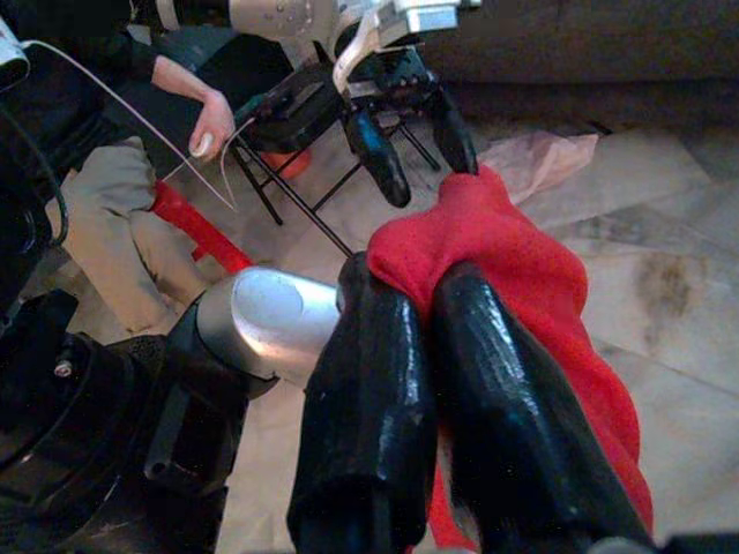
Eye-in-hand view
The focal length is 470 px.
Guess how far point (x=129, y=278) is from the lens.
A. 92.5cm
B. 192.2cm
A

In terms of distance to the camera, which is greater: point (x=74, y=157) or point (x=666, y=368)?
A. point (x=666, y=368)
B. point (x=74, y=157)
B

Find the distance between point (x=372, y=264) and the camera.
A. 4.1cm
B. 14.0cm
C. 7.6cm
C

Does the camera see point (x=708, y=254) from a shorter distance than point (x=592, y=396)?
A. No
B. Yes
A

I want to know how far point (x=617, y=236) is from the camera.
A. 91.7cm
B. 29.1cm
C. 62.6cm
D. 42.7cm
A

